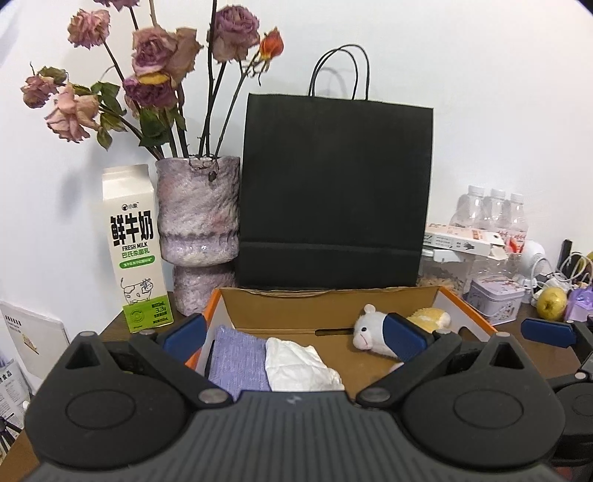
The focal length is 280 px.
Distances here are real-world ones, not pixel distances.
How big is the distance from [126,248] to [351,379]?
325 millimetres

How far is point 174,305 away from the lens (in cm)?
41.5

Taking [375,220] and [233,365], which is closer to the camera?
[233,365]

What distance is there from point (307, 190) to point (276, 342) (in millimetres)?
189

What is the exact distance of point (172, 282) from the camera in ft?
1.349

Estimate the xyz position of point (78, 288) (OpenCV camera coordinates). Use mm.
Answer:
(-525, 101, 513)

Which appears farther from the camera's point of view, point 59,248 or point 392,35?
point 59,248

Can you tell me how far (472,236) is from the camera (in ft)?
1.177

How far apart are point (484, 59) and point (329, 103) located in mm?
402

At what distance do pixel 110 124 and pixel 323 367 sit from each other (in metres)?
0.386

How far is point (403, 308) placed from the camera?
379mm

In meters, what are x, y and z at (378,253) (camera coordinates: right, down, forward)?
(0.115, 0.009, 0.366)

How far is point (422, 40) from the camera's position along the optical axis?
0.366 metres

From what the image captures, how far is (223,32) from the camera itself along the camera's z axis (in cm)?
21.8

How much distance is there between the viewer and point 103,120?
25.8 cm

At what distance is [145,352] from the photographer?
0.247ft

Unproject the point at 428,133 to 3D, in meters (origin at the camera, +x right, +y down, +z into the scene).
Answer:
(0.175, -0.148, 0.310)

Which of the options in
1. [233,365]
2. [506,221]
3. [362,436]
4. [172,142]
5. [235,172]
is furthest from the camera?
[506,221]

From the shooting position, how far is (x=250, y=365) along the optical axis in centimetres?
24.7

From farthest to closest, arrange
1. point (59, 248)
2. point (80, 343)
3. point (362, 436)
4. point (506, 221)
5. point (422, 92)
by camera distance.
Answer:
point (59, 248), point (506, 221), point (422, 92), point (80, 343), point (362, 436)

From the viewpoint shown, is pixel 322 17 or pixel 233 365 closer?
pixel 233 365

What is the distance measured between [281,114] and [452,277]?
0.359 m

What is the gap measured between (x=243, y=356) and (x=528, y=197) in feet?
2.118
